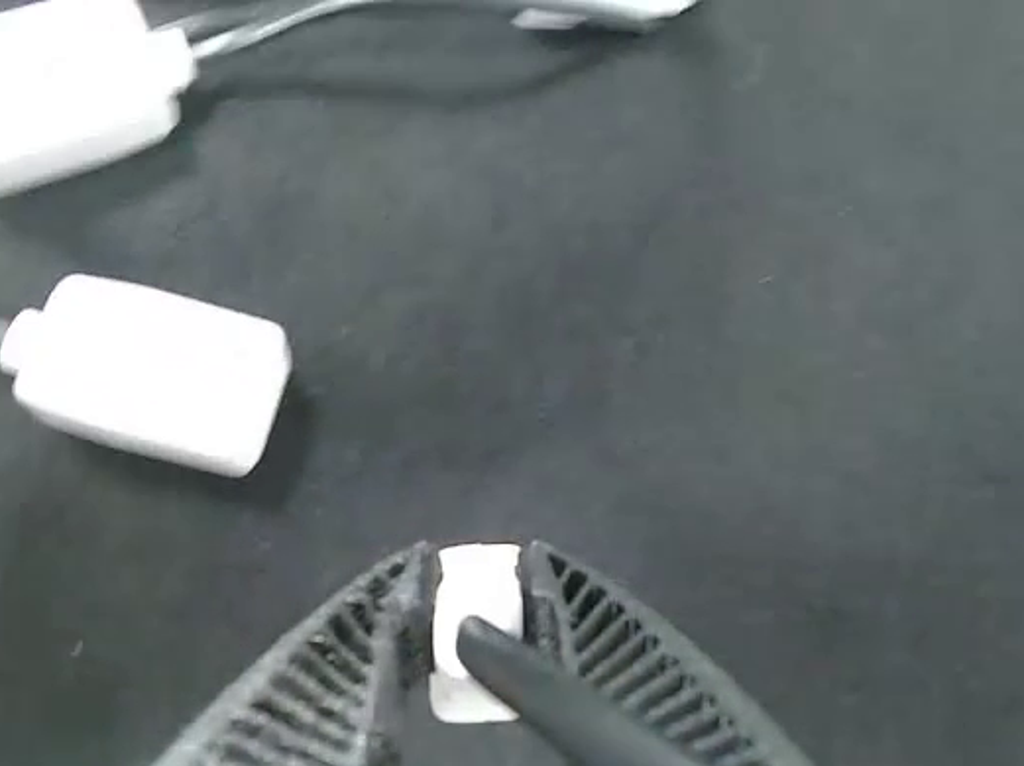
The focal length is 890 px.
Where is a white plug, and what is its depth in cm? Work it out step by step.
Position in the image: (132, 368)
Endpoints: (6, 333), (275, 406)
Size in the image = √((275 − 6)² + (406 − 333)²) = 279 px
Actual size ≈ 5.7 cm
Distance = focal length × actual size / size in the image = 890 × 5.7 / 279 = 18.2 cm
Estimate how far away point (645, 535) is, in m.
0.21
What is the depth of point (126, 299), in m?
0.20
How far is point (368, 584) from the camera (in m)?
0.12
